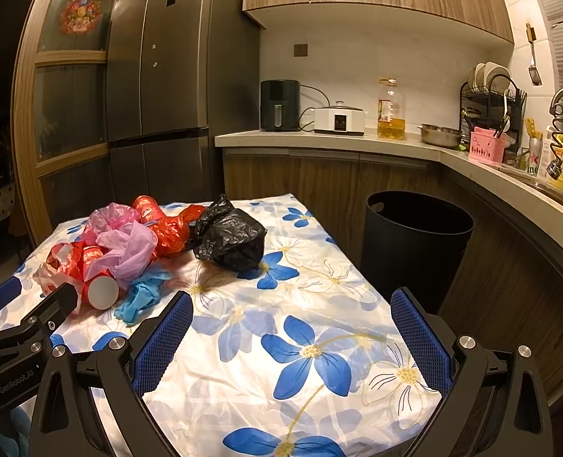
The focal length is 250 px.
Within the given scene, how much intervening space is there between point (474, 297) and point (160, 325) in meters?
0.711

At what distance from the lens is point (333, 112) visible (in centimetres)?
106.7

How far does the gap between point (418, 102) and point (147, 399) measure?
1675 millimetres

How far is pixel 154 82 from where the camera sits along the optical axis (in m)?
0.856

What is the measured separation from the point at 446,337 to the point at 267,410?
177 millimetres

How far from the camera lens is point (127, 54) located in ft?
2.696

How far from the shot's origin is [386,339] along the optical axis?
0.231m

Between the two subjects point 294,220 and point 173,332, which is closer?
point 173,332

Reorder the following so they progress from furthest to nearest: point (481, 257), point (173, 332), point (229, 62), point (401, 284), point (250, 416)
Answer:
point (229, 62), point (481, 257), point (401, 284), point (250, 416), point (173, 332)

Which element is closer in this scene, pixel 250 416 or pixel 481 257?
pixel 250 416

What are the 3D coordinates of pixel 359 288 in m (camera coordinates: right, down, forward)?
(0.110, 0.086, 0.326)

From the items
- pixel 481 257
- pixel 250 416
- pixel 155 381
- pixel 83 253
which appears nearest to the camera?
pixel 155 381

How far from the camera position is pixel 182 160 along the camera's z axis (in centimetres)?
98.6

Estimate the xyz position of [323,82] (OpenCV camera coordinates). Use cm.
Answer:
(24.7, -89.6, 127.9)

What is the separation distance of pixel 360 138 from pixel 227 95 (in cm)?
68.2

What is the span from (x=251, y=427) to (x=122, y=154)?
1.378 m

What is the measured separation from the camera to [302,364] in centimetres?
21.8

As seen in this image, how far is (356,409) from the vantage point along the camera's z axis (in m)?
0.167

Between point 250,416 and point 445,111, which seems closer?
point 250,416

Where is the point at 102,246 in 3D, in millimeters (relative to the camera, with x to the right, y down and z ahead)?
(-229, 23, 249)

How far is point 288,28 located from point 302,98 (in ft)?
1.732

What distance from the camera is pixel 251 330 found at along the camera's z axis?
0.258 m

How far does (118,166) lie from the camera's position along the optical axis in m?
1.126
